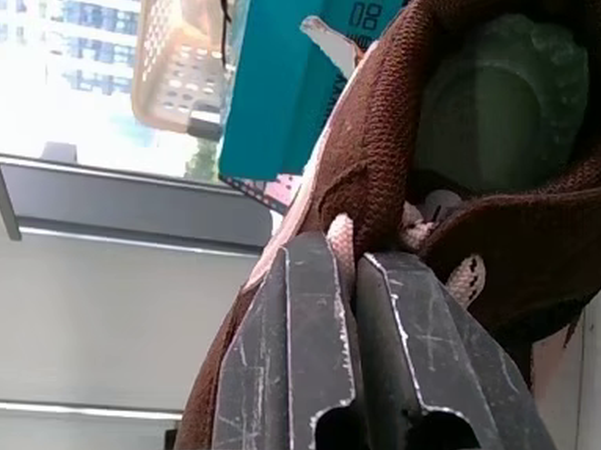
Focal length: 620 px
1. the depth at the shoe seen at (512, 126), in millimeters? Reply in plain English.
About 114 millimeters from the camera.
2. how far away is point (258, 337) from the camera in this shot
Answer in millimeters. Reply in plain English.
I'd say 71 millimeters.
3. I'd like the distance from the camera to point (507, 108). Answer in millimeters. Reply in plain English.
Point (507, 108) sits about 113 millimeters away.
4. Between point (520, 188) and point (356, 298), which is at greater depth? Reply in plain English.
My answer is point (520, 188).
